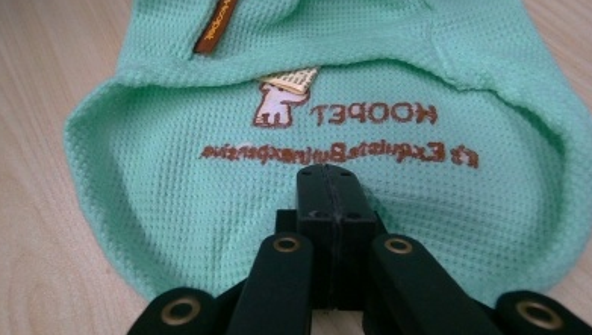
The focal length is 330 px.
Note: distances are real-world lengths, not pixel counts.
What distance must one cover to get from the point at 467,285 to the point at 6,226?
0.522 feet

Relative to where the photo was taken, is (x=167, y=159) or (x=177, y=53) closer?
(x=167, y=159)

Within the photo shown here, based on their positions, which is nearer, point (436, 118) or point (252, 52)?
point (436, 118)

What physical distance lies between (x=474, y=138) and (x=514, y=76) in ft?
0.11

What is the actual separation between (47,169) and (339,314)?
0.13 m

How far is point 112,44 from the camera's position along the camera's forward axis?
0.510ft

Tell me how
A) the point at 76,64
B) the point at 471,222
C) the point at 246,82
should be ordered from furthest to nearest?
the point at 76,64 → the point at 246,82 → the point at 471,222

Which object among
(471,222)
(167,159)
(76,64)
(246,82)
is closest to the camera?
(471,222)

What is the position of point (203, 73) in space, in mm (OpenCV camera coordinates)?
(-35, -35, 122)

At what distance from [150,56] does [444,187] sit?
4.76 inches

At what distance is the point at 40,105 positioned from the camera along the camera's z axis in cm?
14.5

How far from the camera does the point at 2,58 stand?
6.27 inches

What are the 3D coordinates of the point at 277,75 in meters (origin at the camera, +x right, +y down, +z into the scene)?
(-0.007, -0.038, 0.135)

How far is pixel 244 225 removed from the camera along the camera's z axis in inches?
3.68

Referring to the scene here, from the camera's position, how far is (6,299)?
0.11 metres

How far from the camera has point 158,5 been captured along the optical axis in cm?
14.4

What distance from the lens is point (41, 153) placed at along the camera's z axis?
0.442 ft

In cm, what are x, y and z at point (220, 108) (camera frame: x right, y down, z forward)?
(-2.9, -2.2, 12.4)

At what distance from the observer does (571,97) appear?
11.5 centimetres

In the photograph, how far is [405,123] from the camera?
0.12 m

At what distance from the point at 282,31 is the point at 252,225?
0.09 metres

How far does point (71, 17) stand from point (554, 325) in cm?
21.8

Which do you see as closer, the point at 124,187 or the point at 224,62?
the point at 124,187
